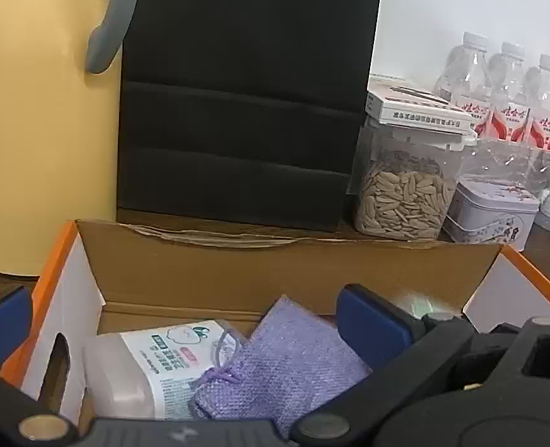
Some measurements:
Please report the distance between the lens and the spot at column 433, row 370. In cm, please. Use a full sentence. The range from the camera to the spot at column 433, row 370 is 8.2 centimeters.
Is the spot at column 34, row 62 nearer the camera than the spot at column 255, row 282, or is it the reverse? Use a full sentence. Between the spot at column 34, row 62 and the spot at column 255, row 282, the lens is nearest to the spot at column 34, row 62.
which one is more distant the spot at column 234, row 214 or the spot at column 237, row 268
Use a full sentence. Of the two, the spot at column 234, row 214 and the spot at column 237, row 268, the farther is the spot at column 234, row 214.
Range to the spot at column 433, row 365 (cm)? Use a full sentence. From the look of it, the spot at column 433, row 365 is 8.3 centimeters from the camera.
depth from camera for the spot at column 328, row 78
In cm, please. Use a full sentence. The spot at column 328, row 78 appears at a camera distance of 43.1 centimeters.
